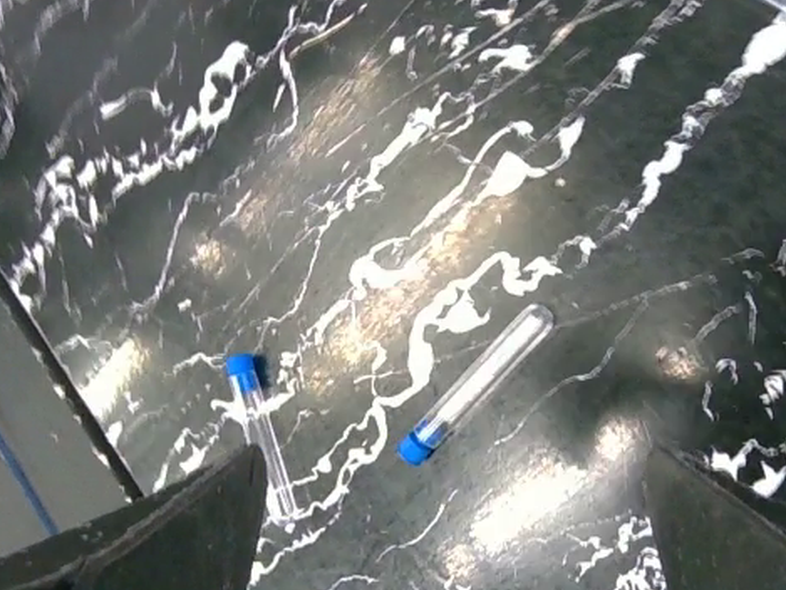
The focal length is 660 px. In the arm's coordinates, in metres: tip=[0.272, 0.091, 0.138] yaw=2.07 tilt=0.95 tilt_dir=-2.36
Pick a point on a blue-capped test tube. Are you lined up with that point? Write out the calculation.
Blue-capped test tube: pixel (243, 376)
Going straight down, the gripper lands at: (570, 427)
Error right in the picture: about -0.156 m
Error up in the picture: about 0.023 m
Picture right, in the arm's axes = (cos(yaw), sin(yaw)) = (cos(2.07), sin(2.07)) = (-0.479, 0.878)
Picture up, in the arm's axes = (-sin(yaw), cos(yaw)) = (-0.878, -0.479)
Move = error right * picture right + error up * picture up = -0.156 * (-0.479, 0.878) + 0.023 * (-0.878, -0.479) = (0.055, -0.148) m
New position = tip + move = (0.272, 0.091) + (0.055, -0.148) = (0.327, -0.057) m
Length of the move = sqrt(0.055^2 + (-0.148)^2) = 0.158 m
Lined up (within 0.02 m)? 0.158 >= 0.02, so no
